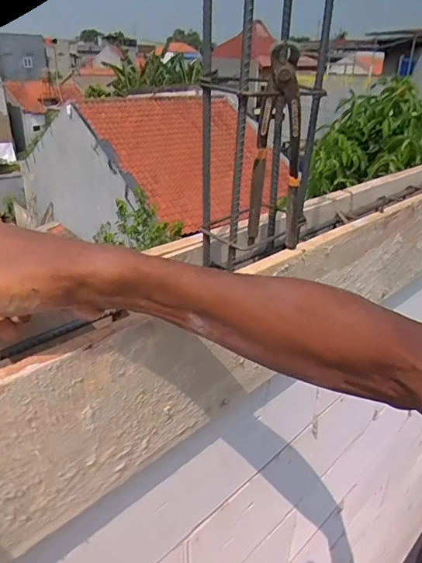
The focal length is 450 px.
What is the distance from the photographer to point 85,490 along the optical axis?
0.399 m

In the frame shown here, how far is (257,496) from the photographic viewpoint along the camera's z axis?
2.324ft

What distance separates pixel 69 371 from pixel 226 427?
292 mm

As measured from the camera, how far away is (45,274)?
0.283 meters

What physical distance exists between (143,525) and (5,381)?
0.304m

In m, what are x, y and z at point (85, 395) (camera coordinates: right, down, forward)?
(-0.101, 0.093, 0.361)

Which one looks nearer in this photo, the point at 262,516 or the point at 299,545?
the point at 262,516

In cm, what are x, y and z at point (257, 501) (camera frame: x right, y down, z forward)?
(7.5, 35.2, 71.3)

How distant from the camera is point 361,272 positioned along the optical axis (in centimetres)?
65.6

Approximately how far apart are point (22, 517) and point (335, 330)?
0.938 ft

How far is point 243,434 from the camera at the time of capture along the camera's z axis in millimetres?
613

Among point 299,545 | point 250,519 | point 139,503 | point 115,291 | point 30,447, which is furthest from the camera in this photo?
point 299,545

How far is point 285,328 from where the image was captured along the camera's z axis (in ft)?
1.033

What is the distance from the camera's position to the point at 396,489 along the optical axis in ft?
5.737

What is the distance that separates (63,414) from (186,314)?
130 mm

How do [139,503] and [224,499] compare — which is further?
[224,499]

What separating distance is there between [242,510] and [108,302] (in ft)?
1.702

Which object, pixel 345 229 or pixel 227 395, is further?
pixel 345 229

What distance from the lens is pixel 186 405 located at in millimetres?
461

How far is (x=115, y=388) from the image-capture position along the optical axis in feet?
1.252

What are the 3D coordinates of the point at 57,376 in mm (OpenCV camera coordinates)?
(-116, 71, 335)

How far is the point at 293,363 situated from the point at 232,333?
0.051 meters

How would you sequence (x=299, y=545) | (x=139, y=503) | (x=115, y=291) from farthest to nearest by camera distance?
(x=299, y=545) → (x=139, y=503) → (x=115, y=291)
